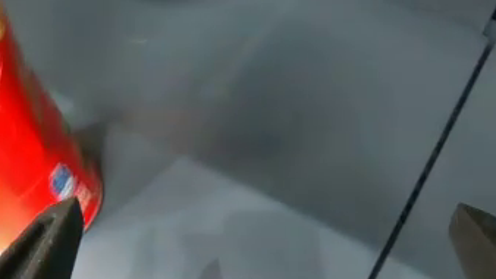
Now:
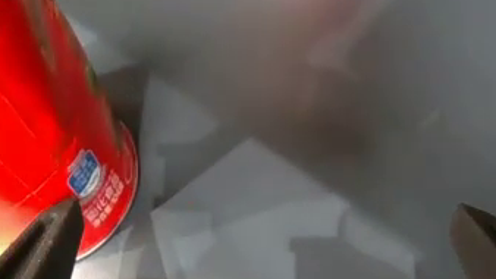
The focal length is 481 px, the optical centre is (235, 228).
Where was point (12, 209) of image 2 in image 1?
[21, 198]
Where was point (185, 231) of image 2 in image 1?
[139, 223]
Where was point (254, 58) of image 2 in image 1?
[181, 106]
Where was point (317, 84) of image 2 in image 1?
[225, 118]
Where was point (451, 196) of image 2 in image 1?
[321, 179]
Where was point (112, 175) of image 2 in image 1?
[82, 185]
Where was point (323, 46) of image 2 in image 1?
[228, 93]
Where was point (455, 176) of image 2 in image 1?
[323, 166]
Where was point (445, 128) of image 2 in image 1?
[315, 136]
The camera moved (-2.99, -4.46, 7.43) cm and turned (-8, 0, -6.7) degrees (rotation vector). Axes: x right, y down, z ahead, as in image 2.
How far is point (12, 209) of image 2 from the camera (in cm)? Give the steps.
In image 1: (21, 198)
Lens distortion: small
Without the rotation = (21, 198) rotated by (8, 0, 6.7) degrees = (25, 104)
Disparity in y = 104 − 209 = -105 px
Pixels from centre = 104 − 228 = -124 px
Depth = (focal length × move down − pixels from centre × move ahead) / disparity = (481 × (-4.46) − (-124) × 7.43) / (-105) = (-2145.26 − (-921.32)) / (-105) = -1223.94 / (-105) = 11.7 cm
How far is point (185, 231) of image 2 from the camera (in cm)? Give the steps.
In image 1: (139, 223)
Lens distortion: small
Without the rotation = (139, 223) rotated by (8, 0, 6.7) degrees = (143, 144)
Disparity in y = 144 − 231 = -87 px
Pixels from centre = 144 − 228 = -84 px
Depth = (focal length × move down − pixels from centre × move ahead) / disparity = (481 × (-4.46) − (-84) × 7.43) / (-87) = (-2145.26 − (-624.12)) / (-87) = -1521.14 / (-87) = 17.5 cm
